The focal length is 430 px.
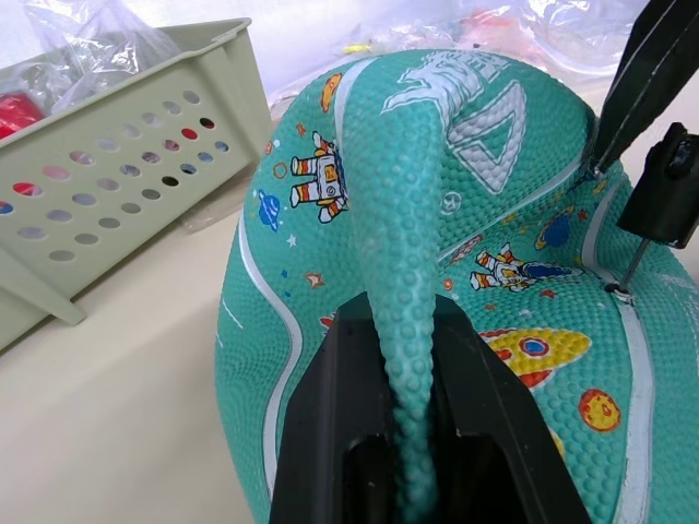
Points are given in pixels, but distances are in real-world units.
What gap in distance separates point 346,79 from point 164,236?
0.273 m

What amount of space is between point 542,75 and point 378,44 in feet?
1.567

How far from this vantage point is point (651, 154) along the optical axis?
120 mm

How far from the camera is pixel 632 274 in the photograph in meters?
0.132

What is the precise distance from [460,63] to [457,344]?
0.218 feet

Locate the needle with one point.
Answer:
[635,262]

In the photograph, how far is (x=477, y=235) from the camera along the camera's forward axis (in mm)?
122

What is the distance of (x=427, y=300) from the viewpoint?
6.5cm

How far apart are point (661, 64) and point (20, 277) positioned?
30.2 cm

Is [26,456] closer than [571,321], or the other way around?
[571,321]

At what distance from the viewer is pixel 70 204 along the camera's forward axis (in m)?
0.257

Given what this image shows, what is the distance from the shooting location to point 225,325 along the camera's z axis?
145 millimetres

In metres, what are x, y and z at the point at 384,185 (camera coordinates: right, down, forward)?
(0.006, -0.012, 0.068)

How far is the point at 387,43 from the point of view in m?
0.530

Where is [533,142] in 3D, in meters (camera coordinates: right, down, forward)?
(0.049, -0.032, 0.115)

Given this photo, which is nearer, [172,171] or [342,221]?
[342,221]

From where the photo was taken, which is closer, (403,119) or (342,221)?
(403,119)

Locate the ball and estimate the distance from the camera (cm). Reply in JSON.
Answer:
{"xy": [403, 217], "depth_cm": 6.6}

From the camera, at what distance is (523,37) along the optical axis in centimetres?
48.5
